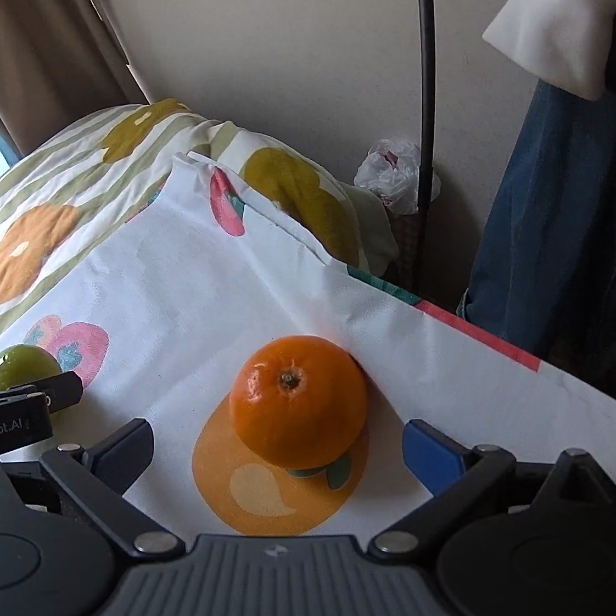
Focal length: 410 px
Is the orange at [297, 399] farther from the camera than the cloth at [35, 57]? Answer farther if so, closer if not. closer
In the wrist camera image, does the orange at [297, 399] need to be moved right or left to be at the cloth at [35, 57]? left
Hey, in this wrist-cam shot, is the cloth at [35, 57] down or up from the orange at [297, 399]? up
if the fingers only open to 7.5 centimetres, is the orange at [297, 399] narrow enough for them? yes
